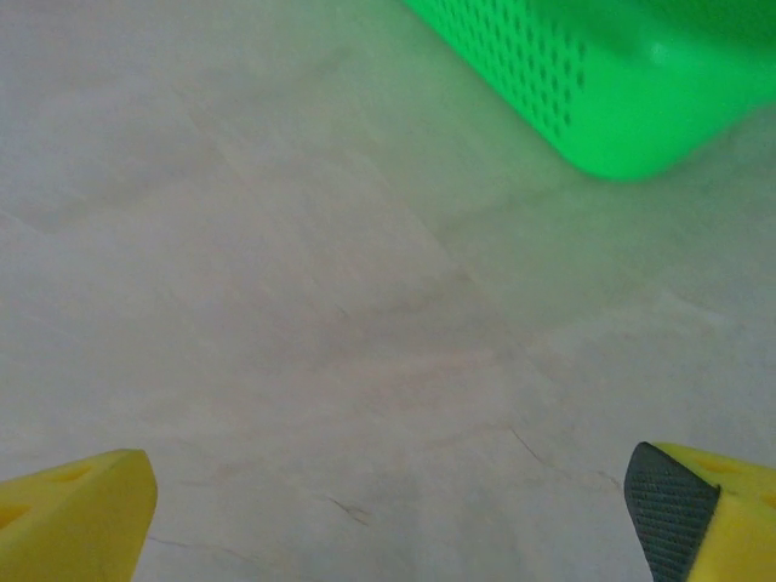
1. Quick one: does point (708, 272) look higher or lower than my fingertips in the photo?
higher
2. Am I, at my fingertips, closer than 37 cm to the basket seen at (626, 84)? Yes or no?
yes
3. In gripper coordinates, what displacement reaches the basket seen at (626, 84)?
right 8.3 cm, then up 6.5 cm, then forward 11.2 cm
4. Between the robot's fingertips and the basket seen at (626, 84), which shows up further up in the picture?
the basket seen at (626, 84)
